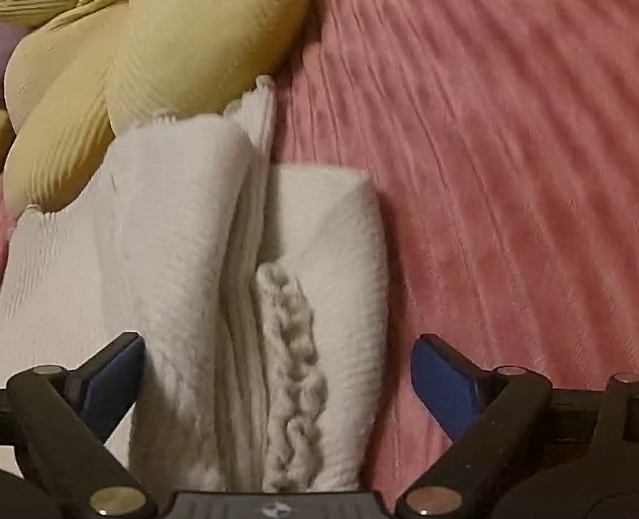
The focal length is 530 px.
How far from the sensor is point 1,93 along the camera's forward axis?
629mm

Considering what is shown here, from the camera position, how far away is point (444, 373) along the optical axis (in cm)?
11.0

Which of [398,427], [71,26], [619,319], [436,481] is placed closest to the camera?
[436,481]

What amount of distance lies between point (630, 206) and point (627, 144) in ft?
0.067

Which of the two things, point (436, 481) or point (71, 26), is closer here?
point (436, 481)

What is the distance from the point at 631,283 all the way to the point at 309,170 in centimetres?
12.1

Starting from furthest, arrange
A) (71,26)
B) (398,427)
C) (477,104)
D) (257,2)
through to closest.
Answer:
(71,26)
(257,2)
(477,104)
(398,427)

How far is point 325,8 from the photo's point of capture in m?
0.271

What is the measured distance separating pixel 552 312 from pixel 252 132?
0.161 metres

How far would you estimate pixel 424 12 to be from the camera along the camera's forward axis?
213 millimetres

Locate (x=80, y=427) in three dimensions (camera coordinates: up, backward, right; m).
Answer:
(-0.026, -0.073, -0.035)

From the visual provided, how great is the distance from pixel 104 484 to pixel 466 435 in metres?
0.051

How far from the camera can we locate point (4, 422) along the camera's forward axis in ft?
0.259

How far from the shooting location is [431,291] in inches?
6.05

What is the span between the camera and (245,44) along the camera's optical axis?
25.5 centimetres

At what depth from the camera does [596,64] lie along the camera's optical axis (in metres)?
0.148

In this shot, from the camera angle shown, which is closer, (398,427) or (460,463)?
(460,463)

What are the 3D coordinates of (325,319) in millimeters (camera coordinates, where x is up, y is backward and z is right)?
(-18, -159, 2)

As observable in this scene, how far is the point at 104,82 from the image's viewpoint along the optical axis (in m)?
0.355

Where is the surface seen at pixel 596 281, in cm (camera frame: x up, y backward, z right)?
(-0.7, -12.3, 7.0)

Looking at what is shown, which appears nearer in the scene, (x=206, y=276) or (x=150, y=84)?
(x=206, y=276)

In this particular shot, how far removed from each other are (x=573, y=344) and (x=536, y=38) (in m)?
0.110

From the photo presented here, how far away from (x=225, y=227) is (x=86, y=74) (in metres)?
0.276
